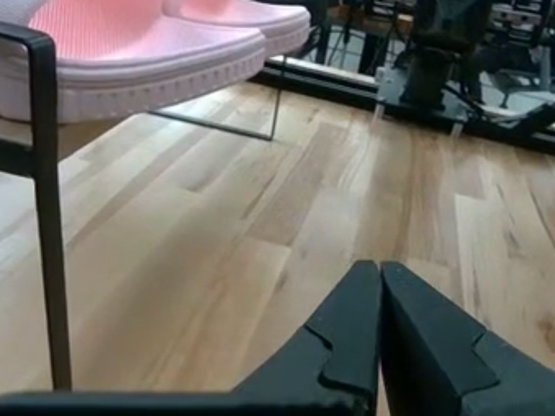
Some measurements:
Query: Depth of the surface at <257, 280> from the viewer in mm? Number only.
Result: 371
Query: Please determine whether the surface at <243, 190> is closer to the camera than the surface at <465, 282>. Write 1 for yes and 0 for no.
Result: 0
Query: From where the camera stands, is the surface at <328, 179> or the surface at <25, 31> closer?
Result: surface at <25, 31>
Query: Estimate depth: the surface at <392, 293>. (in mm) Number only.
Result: 87
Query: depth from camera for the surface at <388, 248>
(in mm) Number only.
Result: 430
